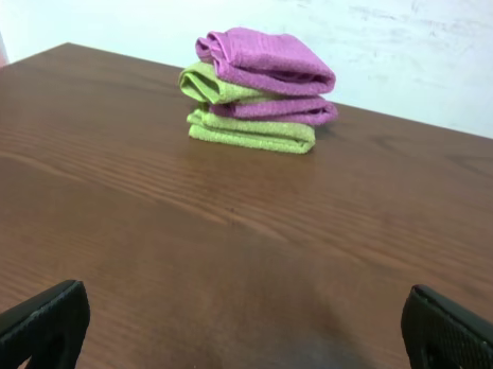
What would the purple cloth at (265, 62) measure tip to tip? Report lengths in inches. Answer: about 6.8 inches
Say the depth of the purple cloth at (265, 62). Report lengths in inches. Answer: about 15.4 inches
